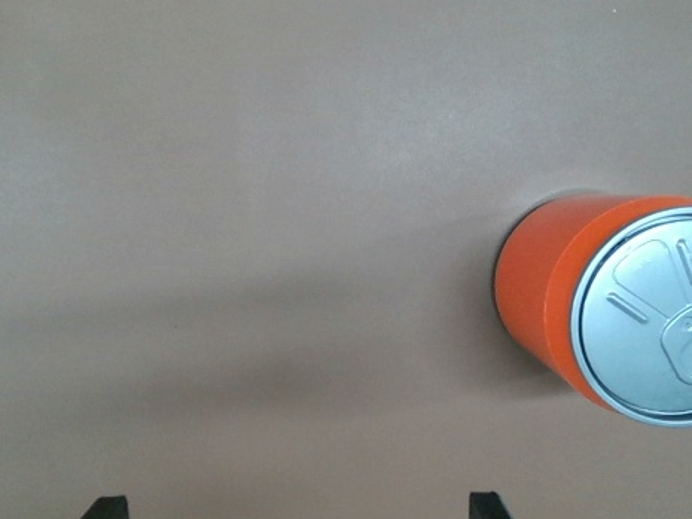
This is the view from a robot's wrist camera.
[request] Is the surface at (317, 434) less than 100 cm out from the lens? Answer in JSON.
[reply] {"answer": true}
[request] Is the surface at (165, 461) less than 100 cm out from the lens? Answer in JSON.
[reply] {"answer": true}
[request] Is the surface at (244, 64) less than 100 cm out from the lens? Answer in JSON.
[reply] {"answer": true}
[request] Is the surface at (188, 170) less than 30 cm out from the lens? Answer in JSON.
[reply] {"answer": false}
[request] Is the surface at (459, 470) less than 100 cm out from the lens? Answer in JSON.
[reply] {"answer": true}
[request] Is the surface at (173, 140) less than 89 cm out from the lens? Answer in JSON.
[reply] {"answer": true}
